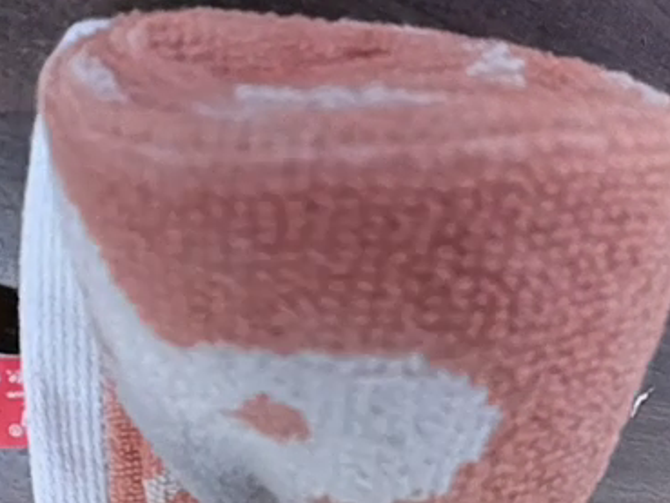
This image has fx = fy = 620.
Need to know if pixel (438, 327) is further from the camera than pixel (380, 22). Nope
Quick one: depth of pixel (316, 13)? 94 mm
I want to know how far pixel (591, 236) is from the camera. 42 mm
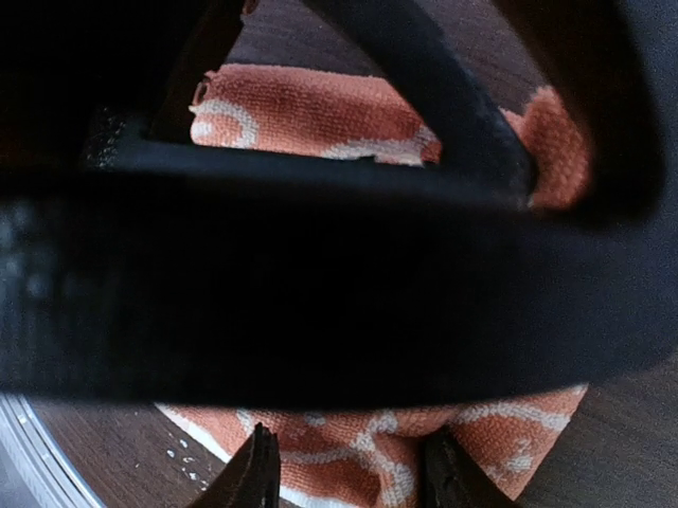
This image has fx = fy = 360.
Need to know if pixel (149, 466) is further from the camera than pixel (534, 415). Yep
Quick one: depth of pixel (352, 464)? 89 mm
I want to know how far pixel (344, 436) is from the camera. 90 mm
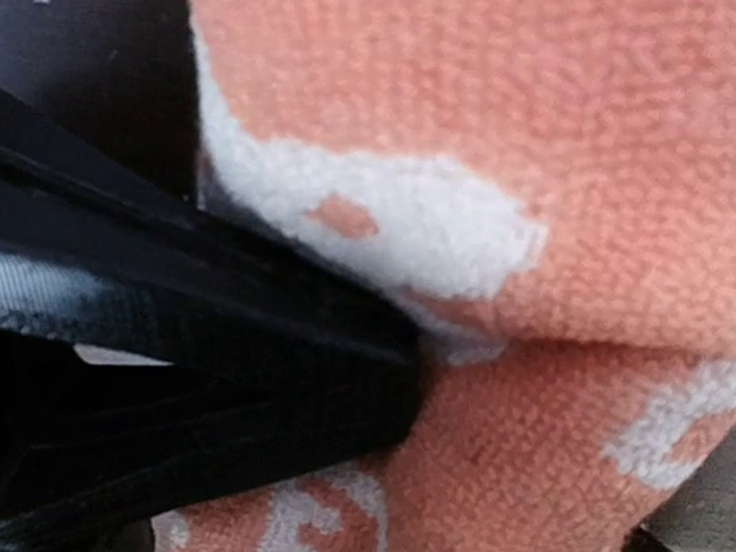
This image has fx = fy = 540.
Quick one: depth of pixel (355, 277)? 62 mm
I want to know how far pixel (355, 466) is from the camera. 72 mm
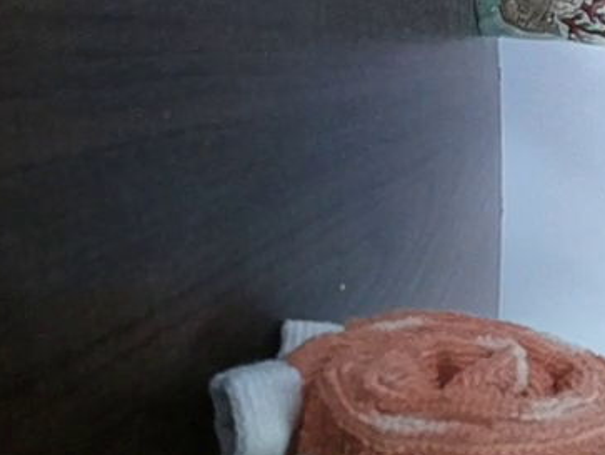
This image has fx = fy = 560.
Quick one: depth of pixel (184, 109)? 82 mm
I want to know how far pixel (150, 454) is from the camera. 76 mm
